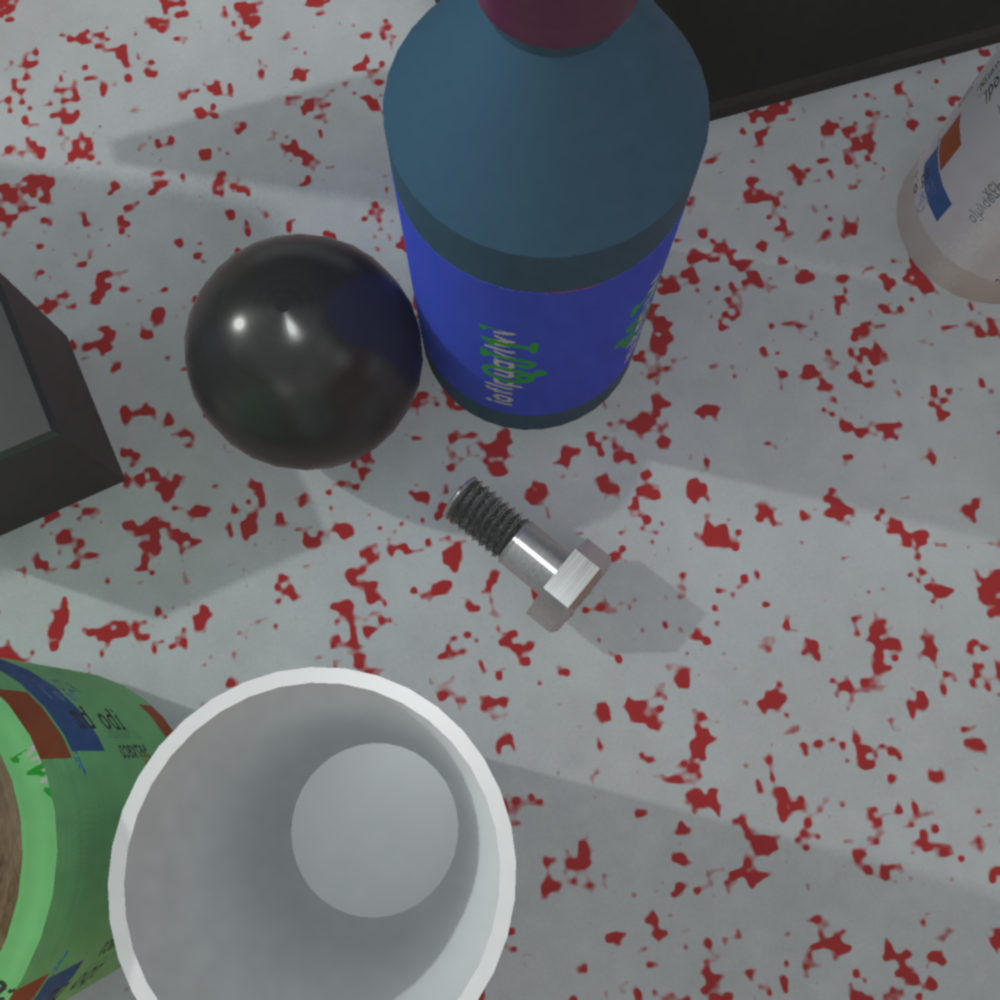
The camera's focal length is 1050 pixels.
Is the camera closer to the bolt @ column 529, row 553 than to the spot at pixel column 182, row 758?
No
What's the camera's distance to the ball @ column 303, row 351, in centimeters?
26.7 cm or so.
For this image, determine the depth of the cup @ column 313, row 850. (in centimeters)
29.7 cm, roughly.
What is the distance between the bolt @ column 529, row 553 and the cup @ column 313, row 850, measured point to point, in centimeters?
Straight line: 10.4 cm.
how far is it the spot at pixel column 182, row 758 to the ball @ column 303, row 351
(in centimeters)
roughly 10.8 cm
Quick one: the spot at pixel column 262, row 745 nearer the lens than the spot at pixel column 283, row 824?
Yes
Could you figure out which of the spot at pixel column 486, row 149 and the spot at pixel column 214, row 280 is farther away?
The spot at pixel column 214, row 280 is deeper.
